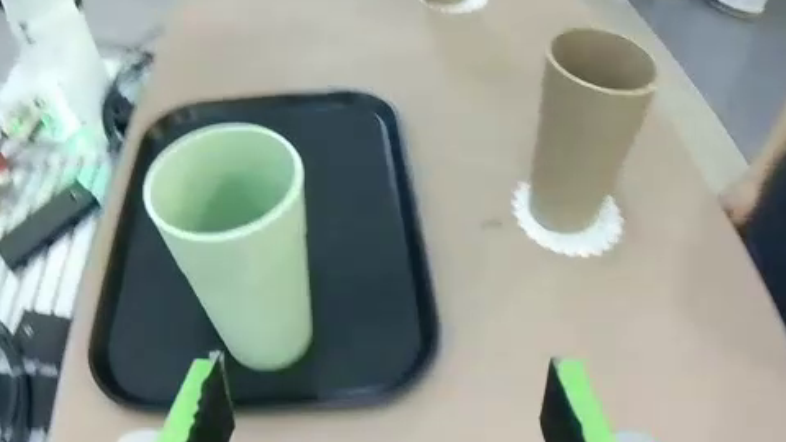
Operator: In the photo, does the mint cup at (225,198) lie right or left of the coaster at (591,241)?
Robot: left
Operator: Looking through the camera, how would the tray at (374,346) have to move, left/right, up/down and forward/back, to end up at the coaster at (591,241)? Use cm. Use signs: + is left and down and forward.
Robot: [-19.0, -7.0, +6.1]
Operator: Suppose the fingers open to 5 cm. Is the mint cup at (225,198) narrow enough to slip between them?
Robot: No
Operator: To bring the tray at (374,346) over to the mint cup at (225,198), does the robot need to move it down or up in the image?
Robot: up
